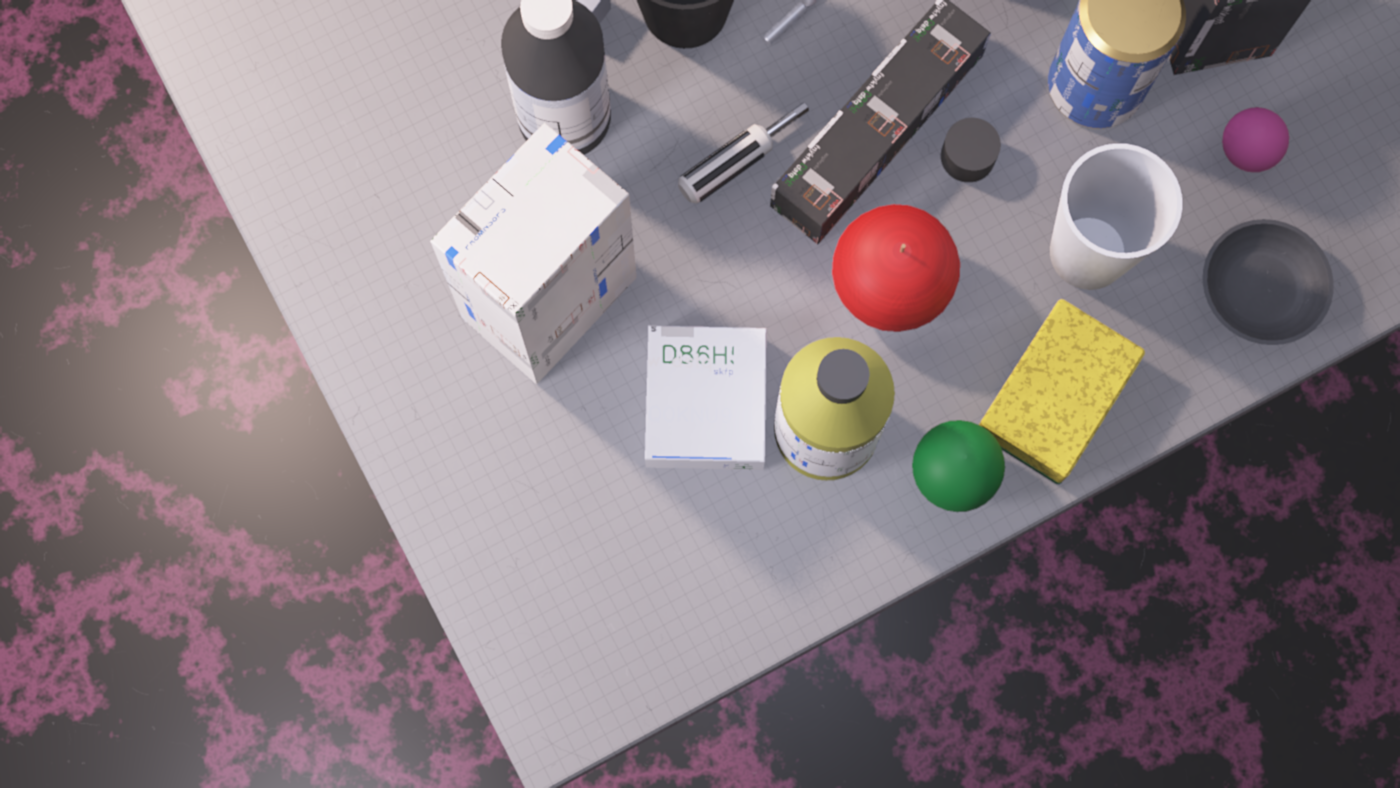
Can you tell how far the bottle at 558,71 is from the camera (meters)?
It's about 1.2 metres away.
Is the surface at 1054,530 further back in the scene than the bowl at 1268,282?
yes
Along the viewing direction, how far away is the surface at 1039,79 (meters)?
Approximately 1.4 metres.
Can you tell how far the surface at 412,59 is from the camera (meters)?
That's 1.4 metres.
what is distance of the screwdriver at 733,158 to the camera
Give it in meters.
Around 1.3 metres.
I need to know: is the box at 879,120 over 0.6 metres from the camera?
yes
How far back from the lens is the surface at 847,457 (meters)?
Around 1.2 metres.
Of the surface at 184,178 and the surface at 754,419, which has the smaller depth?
Looks like the surface at 754,419.
